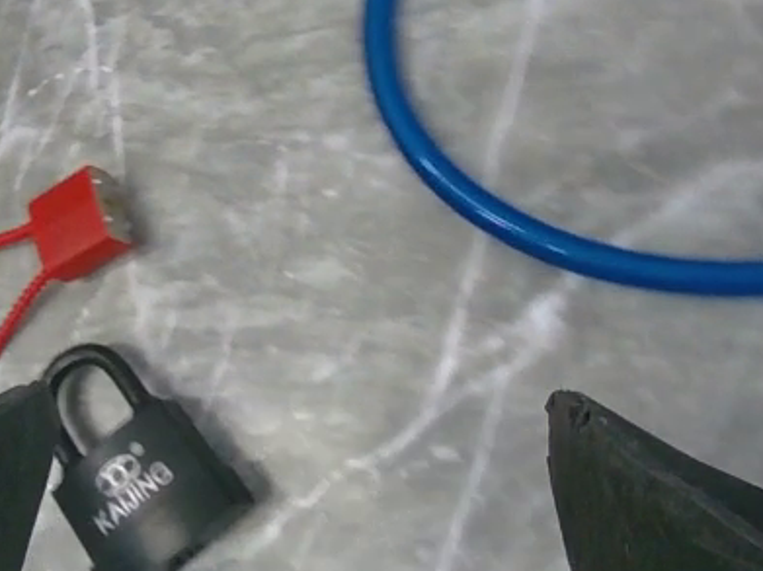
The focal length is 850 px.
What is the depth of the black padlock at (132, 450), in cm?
28.9
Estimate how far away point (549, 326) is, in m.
0.281
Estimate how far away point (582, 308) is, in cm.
28.0
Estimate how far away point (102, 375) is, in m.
0.318
